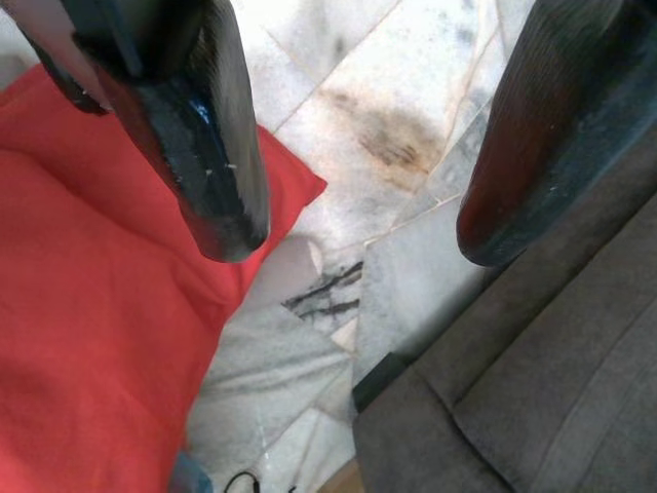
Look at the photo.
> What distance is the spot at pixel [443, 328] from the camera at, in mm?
883 millimetres
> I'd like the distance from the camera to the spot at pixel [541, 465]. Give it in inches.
20.0 inches
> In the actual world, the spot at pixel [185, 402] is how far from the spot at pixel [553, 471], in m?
0.456 metres
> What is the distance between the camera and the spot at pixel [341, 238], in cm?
72.7 centimetres
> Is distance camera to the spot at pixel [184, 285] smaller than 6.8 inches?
no
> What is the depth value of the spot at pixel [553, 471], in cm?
50.1 centimetres
